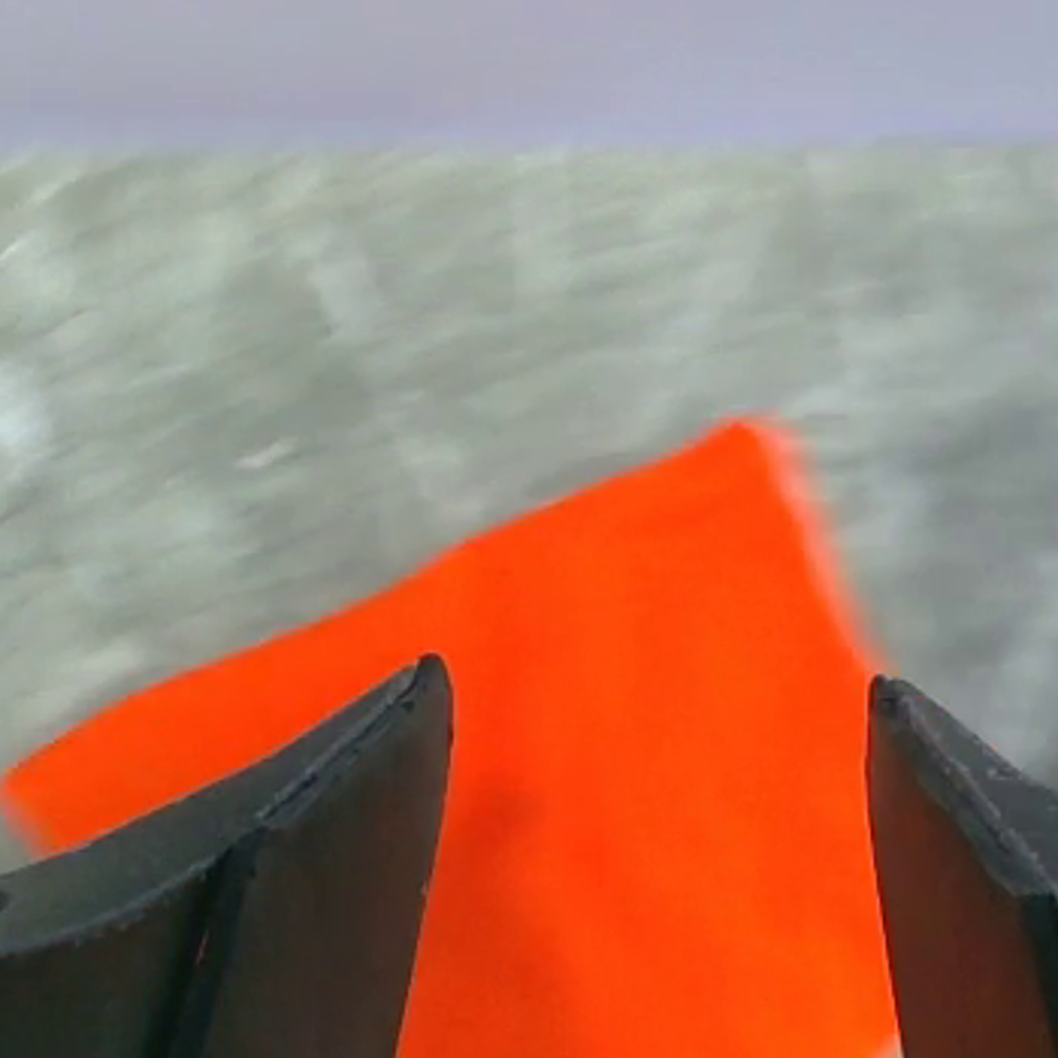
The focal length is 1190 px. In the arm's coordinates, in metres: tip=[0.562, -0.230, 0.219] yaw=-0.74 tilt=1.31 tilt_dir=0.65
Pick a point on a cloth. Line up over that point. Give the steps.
Cloth: at (651, 1011)
Spot straight below the gripper: (248, 858)
Gap right in the image ≈ 0.112 m
Gap up in the image ≈ -0.035 m
Image right, in the arm's axes = (cos(yaw), sin(yaw)) = (cos(-0.74), sin(-0.74)) = (0.738, -0.674)
Image up, in the arm's axes = (-sin(yaw), cos(yaw)) = (0.674, 0.738)
Move = gap right × image right + gap up × image up = 0.112 × (0.738, -0.674) + (-0.035) × (0.674, 0.738) = (0.059, -0.101) m
New position = tip + move = (0.562, -0.230) + (0.059, -0.101) = (0.621, -0.331) m
Length of the move = √(0.059² + (-0.101)²) = 0.117 m
Lined up before the move (within 0.02 m)? 0.117 ≥ 0.02, so no
